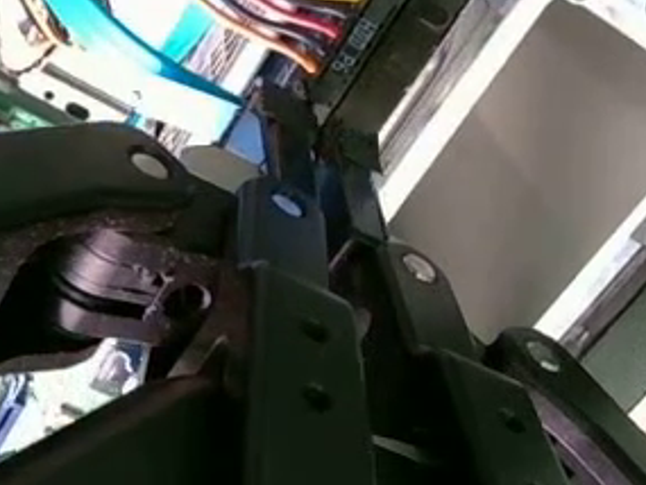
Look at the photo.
> Is the spot at (71, 393) or the spot at (17, 73) the nearer one?
The spot at (17, 73)
> For this image, is the spot at (463, 46) less than 5.6 inches away from the camera?
No
> Is the spot at (595, 354) out past 13 inches from the camera?
No
> What's the distance from my viewpoint to the spot at (547, 239)?
Approximately 9.5 inches
> Let me know the depth of the spot at (87, 89).
Approximately 12.6 inches
